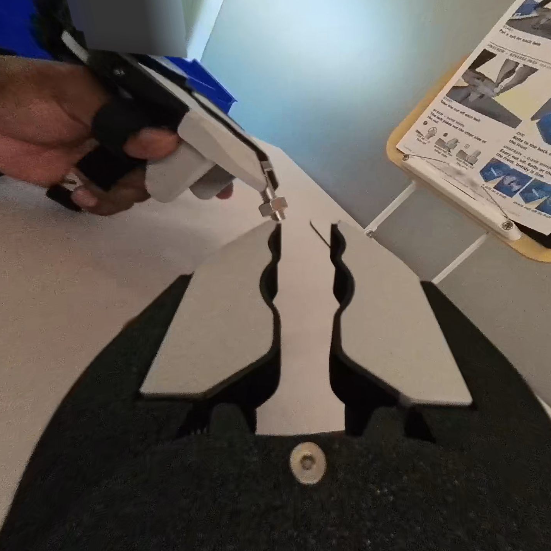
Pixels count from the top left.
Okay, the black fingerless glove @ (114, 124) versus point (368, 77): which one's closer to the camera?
the black fingerless glove @ (114, 124)
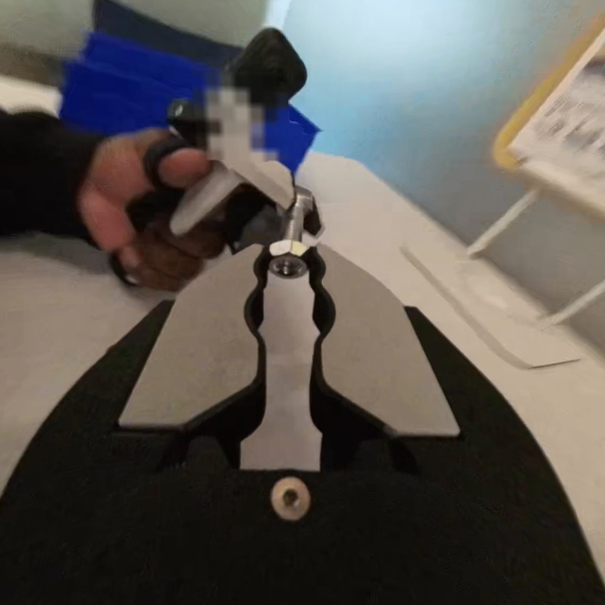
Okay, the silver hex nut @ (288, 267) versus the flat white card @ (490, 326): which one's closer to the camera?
the silver hex nut
